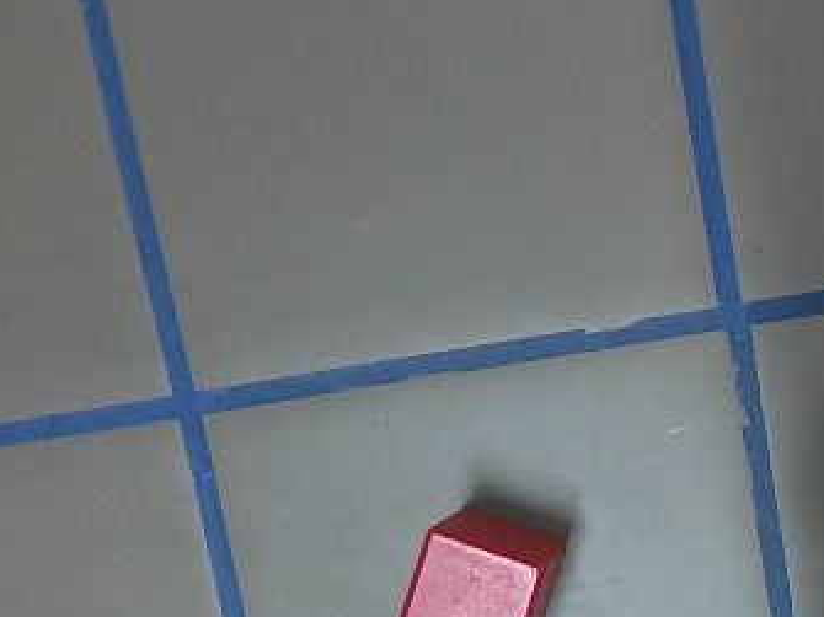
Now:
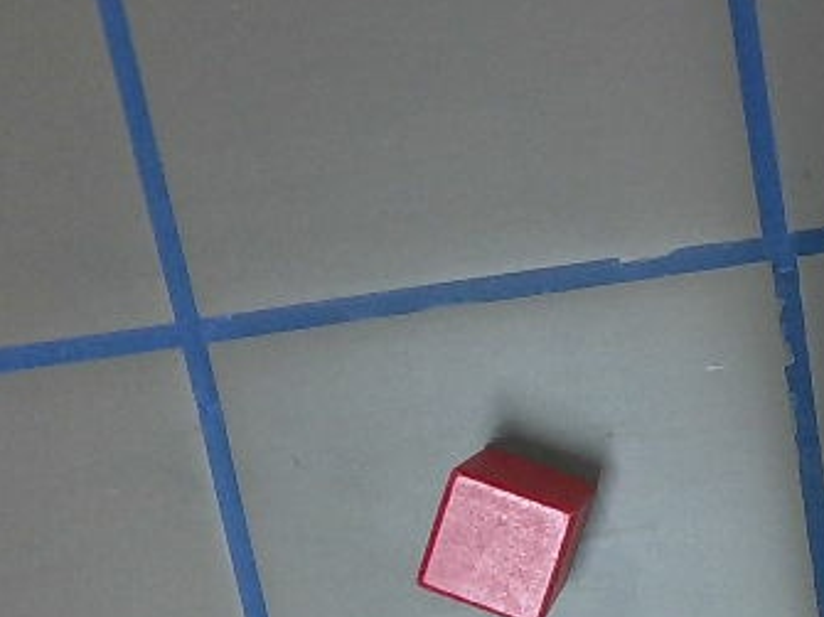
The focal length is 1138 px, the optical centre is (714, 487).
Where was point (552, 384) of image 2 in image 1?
[524, 447]
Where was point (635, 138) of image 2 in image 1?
[598, 220]
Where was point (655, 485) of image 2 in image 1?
[622, 541]
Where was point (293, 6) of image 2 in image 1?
[282, 104]
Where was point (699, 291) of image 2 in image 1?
[660, 359]
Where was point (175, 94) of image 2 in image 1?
[172, 185]
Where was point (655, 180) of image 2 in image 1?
[617, 257]
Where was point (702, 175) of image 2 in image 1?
[660, 252]
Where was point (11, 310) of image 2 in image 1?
[17, 386]
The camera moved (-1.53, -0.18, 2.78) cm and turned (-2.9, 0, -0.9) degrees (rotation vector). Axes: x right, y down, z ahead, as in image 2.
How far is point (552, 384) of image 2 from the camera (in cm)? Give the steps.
Same point in image 1: (524, 447)
Lens distortion: small
With the camera's turn undone = (524, 447) rotated by (2.9, 0, 0.9) degrees = (525, 386)
Parallax in x = 525 - 552 = -27 px
Pixels from centre = 525 - 714 = -189 px
Depth = (focal length * move right - pixels from centre * move ahead) / parallax = (1138 * (-1.53) - (-189) * 2.78) / (-27) = (-1741.14 - (-525.42)) / (-27) = -1215.72 / (-27) = 45.0 cm
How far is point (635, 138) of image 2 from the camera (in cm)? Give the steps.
Same point in image 1: (598, 220)
Lens distortion: small
With the camera's turn undone = (598, 220) rotated by (2.9, 0, 0.9) degrees = (601, 157)
Parallax in x = 601 - 635 = -34 px
Pixels from centre = 601 - 714 = -113 px
Depth = (focal length * move right - pixels from centre * move ahead) / parallax = (1138 * (-1.53) - (-113) * 2.78) / (-34) = (-1741.14 - (-314.14)) / (-34) = -1427 / (-34) = 42.0 cm
